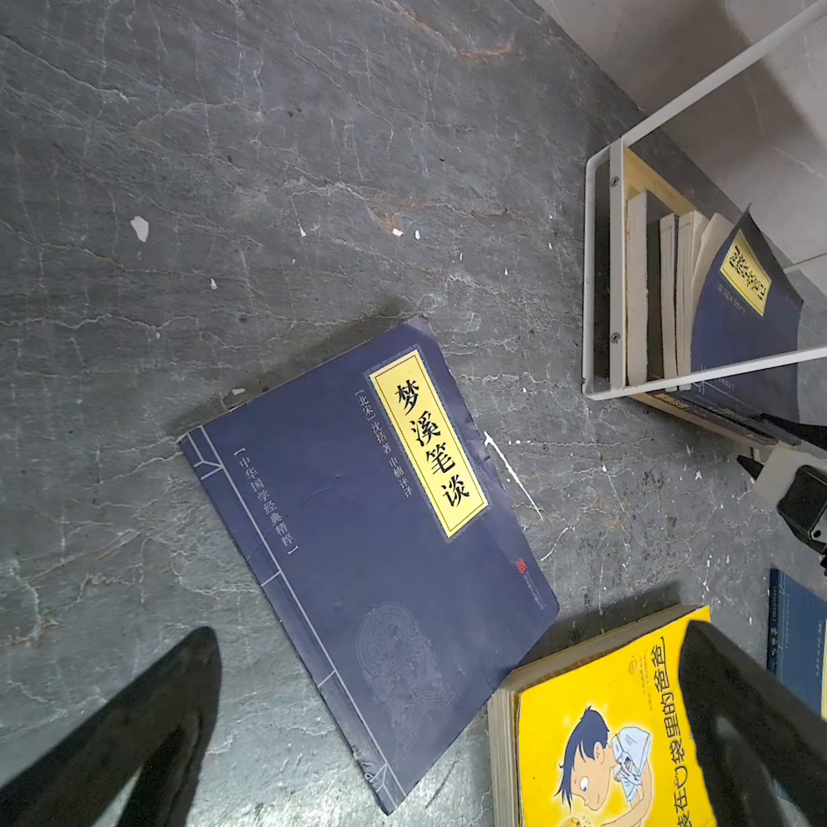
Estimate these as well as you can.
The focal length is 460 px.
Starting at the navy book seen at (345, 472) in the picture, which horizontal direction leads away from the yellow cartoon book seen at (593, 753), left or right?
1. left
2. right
1
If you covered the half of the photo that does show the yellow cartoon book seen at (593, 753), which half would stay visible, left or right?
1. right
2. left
2
